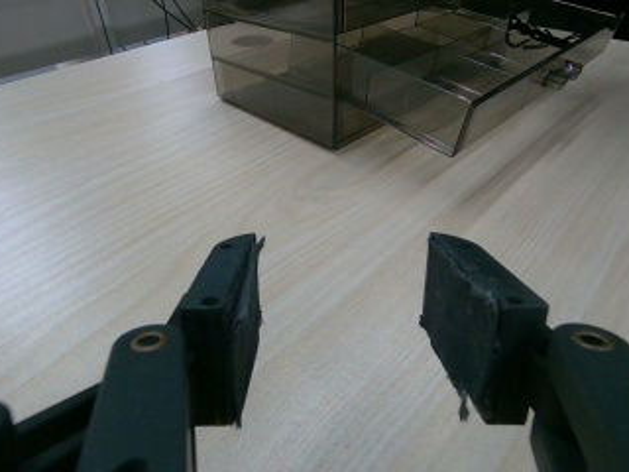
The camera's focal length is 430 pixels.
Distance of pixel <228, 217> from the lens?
232 millimeters.
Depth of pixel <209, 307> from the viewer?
Approximately 72 millimeters.
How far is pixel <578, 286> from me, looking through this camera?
It's about 196 millimeters away.
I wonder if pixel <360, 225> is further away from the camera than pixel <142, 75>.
No
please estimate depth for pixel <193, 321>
Roughly 72 millimeters from the viewpoint.
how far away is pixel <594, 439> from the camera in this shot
It's about 51 millimeters away.
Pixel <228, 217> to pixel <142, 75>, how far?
Best guess: 236 millimeters.
